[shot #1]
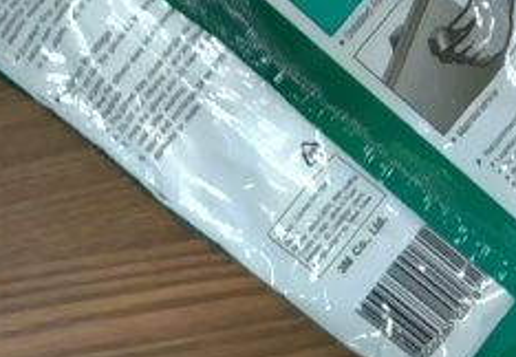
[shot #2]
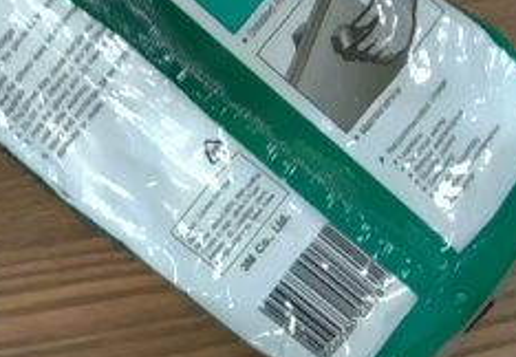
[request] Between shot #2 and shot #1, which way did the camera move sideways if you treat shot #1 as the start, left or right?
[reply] Right.
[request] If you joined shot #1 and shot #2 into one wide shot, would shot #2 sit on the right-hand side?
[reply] Yes.
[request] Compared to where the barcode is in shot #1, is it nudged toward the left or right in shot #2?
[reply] Left.
